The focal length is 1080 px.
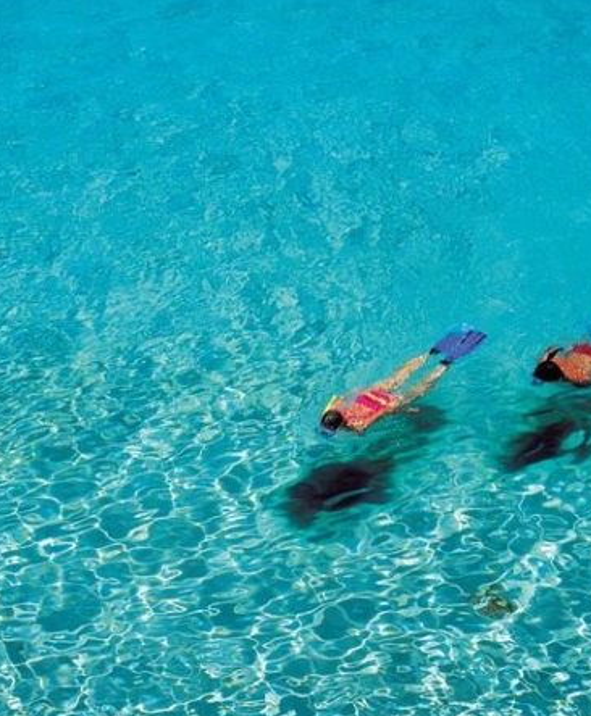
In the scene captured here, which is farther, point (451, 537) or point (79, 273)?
point (79, 273)

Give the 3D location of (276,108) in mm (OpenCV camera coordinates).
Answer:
(-226, -3018, 12831)

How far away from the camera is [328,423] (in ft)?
22.4

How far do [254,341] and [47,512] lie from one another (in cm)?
232

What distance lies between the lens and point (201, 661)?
542cm

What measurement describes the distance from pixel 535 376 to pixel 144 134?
6.36 m

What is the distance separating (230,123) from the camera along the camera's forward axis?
12.5 metres

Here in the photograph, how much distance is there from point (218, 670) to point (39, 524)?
1.54m

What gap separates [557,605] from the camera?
569cm

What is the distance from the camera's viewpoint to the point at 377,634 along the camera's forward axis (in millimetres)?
5542

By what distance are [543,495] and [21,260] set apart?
5.20 meters

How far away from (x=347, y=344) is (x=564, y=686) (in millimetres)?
3451

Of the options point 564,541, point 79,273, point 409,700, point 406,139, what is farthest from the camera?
point 406,139

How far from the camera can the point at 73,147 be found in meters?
11.9

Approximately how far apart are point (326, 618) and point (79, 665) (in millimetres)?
1250

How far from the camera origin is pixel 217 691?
5.25 meters

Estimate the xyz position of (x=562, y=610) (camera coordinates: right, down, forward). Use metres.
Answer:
(1.37, 1.29, 5.66)

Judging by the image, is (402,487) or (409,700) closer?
(409,700)

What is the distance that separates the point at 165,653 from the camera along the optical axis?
5467 mm

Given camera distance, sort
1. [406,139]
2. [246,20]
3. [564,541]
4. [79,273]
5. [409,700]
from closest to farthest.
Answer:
[409,700] → [564,541] → [79,273] → [406,139] → [246,20]

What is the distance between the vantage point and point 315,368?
25.6ft

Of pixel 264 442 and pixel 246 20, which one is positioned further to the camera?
pixel 246 20

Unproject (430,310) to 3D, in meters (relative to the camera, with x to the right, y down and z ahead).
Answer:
(1.08, -0.39, 8.65)
